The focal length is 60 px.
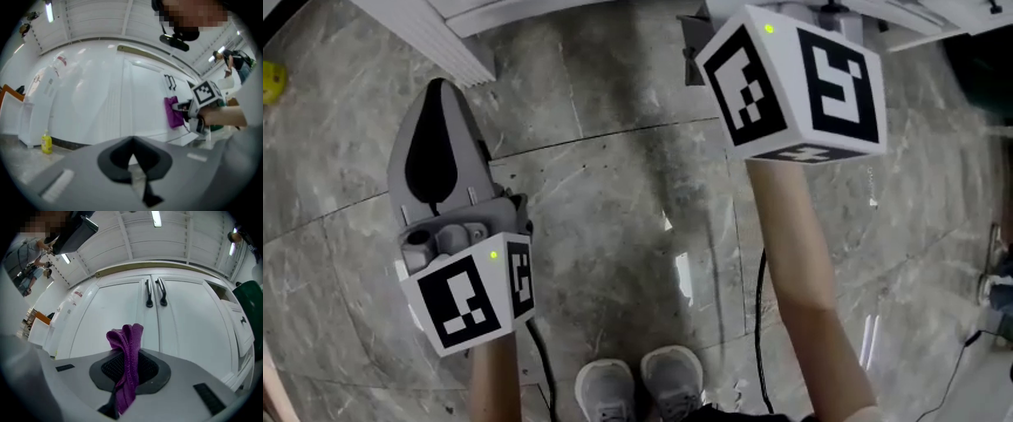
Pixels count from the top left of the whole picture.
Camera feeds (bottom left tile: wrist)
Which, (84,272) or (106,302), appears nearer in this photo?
(106,302)

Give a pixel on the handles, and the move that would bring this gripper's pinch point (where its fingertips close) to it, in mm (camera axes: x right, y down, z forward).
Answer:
(148, 295), offset (48, -105, 40)

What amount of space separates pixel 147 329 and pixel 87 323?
0.175 m

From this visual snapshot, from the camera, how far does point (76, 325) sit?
171 millimetres

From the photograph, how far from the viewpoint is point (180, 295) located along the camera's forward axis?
15.5 cm

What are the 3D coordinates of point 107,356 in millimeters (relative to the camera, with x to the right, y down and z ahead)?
(-31, 49, 66)

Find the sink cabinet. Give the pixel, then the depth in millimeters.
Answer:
(119,305), 179 millimeters

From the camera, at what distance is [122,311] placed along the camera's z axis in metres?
0.166

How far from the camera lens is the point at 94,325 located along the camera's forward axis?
160 millimetres

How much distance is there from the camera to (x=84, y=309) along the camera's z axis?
20.2cm

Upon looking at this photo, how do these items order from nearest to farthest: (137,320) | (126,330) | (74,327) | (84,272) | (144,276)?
(126,330) < (137,320) < (74,327) < (144,276) < (84,272)

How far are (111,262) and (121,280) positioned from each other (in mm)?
2424

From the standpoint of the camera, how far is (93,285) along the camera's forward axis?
295 mm

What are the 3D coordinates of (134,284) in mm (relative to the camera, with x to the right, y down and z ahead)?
(7, -124, 222)

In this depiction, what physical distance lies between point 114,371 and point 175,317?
0.510ft

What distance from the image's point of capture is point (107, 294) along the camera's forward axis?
0.224 metres

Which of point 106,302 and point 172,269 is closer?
point 106,302

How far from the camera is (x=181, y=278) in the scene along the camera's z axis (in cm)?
19.5

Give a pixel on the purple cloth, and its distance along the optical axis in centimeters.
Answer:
[128, 347], 8.8 centimeters

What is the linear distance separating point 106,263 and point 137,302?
105.00 inches
